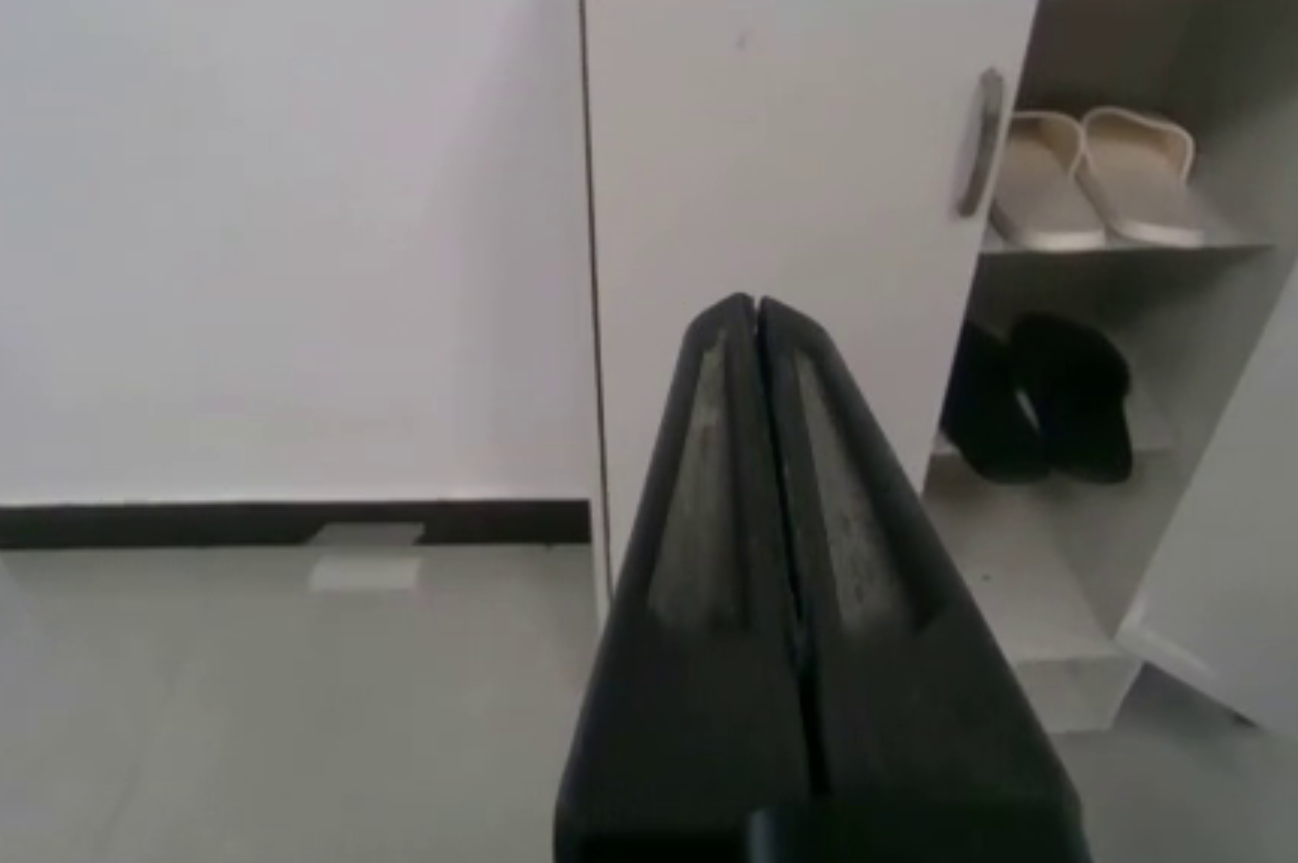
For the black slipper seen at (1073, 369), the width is 8 cm.
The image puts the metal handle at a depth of 52 cm.
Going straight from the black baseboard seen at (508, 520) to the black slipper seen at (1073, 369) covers 63 cm.
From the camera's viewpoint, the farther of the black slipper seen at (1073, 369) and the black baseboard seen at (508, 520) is the black baseboard.
